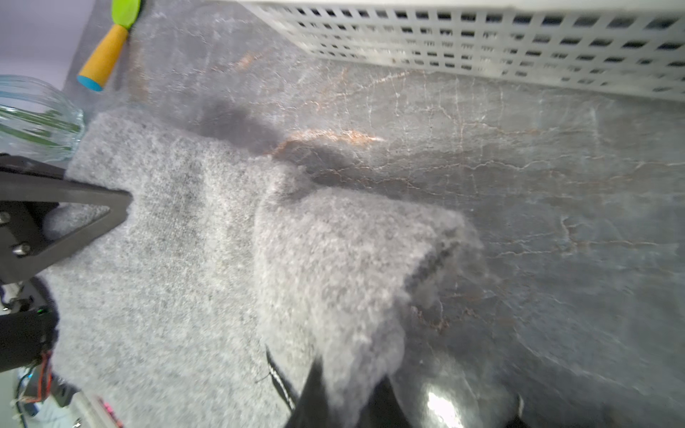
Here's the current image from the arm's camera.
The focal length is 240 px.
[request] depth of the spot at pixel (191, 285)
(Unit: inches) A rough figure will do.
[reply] approx. 6 inches
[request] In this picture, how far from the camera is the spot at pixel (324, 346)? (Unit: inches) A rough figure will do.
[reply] approx. 3 inches
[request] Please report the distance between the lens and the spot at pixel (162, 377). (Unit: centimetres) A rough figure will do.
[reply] approx. 15 centimetres
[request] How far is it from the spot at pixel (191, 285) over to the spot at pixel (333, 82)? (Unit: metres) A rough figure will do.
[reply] approx. 0.18 metres
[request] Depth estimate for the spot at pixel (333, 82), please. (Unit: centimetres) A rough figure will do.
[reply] approx. 21 centimetres
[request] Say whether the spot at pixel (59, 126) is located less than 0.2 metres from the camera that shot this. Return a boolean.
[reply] false
